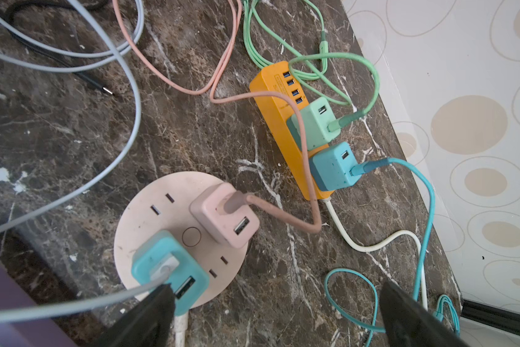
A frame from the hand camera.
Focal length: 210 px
Query: To align with the stationary gripper, must the teal plug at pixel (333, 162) move right? Return a boolean.
Result: false
Query: Where is the purple power strip vertically in the frame compared to the teal plug, up or down?
Result: down
Query: left or right: which way must the purple power strip be moved to line up with the gripper?
Result: right
Query: The purple power strip stays put while the teal plug is moved to it. Is that move closer to the camera or farther from the camera?
Result: closer
